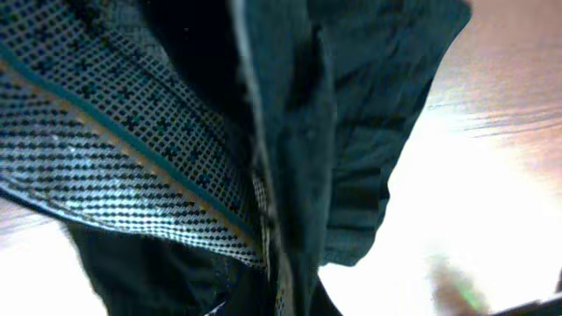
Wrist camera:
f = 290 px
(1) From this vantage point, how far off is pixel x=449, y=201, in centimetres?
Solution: 33.1 centimetres
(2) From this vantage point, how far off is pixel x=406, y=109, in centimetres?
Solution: 26.7 centimetres
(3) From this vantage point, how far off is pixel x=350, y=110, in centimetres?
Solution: 25.8 centimetres
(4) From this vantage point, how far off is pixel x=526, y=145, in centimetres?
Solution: 32.5 centimetres
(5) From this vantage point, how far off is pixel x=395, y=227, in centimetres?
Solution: 32.8 centimetres
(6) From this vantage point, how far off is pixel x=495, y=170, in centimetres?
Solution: 32.9 centimetres
